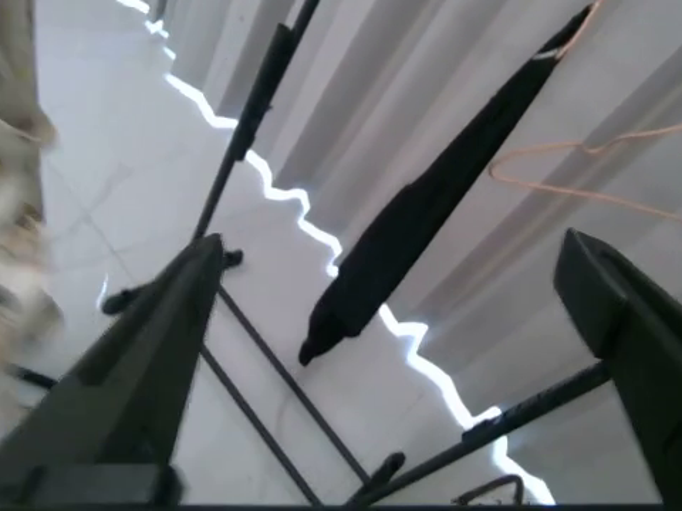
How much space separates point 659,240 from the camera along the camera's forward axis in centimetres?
90.0

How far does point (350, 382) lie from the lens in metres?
1.276

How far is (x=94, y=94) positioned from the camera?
1.476 metres

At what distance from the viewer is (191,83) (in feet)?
5.277

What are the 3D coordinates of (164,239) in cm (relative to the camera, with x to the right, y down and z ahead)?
(-48.6, -4.6, 128.4)

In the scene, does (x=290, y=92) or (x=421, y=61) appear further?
(x=290, y=92)

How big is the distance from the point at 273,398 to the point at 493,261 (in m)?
0.655

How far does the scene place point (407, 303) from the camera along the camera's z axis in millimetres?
1373

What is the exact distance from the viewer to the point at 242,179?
60.98 inches

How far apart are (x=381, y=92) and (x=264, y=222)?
551 millimetres

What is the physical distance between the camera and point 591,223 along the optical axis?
0.975 metres

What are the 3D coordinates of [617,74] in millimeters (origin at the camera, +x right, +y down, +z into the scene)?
(538, -353, 867)

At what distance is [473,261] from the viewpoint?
119.4 cm

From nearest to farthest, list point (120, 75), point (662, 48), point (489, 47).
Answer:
point (662, 48)
point (489, 47)
point (120, 75)

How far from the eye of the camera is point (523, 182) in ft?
3.436

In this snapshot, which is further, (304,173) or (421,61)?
(304,173)

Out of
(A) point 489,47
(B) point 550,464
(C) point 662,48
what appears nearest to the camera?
(C) point 662,48

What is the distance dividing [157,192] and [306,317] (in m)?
0.573

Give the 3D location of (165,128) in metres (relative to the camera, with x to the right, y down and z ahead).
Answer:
(-0.577, -0.420, 1.531)

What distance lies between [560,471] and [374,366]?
0.581 m

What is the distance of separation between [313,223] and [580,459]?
3.335ft

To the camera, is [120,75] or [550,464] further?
[120,75]

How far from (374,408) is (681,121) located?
96.4cm
